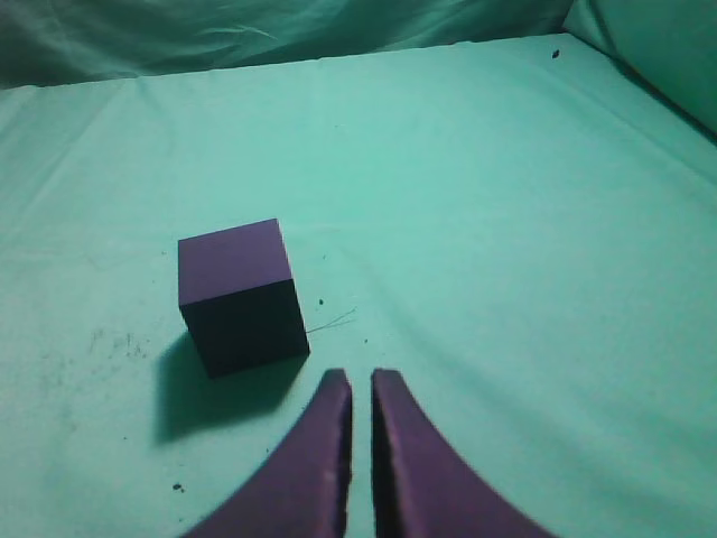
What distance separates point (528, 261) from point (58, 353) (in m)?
0.284

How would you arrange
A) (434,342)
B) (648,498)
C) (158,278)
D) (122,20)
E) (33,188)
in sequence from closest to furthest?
1. (648,498)
2. (434,342)
3. (158,278)
4. (33,188)
5. (122,20)

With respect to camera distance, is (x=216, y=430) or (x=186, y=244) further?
(x=186, y=244)

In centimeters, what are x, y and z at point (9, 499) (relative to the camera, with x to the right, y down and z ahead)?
(-16.1, 11.5, 25.2)

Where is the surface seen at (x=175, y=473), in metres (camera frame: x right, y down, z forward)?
(-0.085, 0.103, 0.254)

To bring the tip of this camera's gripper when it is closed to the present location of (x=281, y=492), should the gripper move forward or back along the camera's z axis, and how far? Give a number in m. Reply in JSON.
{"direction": "back", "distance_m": 0.049}

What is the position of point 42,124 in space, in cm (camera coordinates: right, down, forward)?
(-34.3, -13.3, 59.7)

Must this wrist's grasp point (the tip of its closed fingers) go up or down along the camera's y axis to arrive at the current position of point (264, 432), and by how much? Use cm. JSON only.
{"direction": "down", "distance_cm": 6.3}

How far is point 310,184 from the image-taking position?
438mm

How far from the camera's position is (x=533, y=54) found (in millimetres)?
592

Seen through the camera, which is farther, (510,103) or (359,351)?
(510,103)

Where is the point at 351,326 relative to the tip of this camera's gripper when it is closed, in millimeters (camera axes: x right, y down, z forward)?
(-4, 19, 191)

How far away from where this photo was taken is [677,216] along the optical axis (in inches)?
13.94

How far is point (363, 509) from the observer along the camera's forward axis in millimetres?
231

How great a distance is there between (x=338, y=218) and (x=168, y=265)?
0.401 feet

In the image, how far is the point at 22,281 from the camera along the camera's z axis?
0.380m

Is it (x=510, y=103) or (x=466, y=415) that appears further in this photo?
(x=510, y=103)

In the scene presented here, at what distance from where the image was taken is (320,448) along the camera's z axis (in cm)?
8.3

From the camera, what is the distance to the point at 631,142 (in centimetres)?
43.1

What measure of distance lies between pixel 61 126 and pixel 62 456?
1.415ft

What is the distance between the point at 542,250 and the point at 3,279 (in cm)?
36.4

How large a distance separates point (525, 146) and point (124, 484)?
361 millimetres

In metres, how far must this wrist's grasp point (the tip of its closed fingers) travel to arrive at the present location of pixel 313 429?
0.034

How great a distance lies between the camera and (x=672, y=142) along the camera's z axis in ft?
1.389

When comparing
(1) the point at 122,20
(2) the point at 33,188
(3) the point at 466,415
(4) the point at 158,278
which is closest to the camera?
(3) the point at 466,415

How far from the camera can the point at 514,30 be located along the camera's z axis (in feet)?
2.127

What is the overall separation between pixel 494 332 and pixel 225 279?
144mm
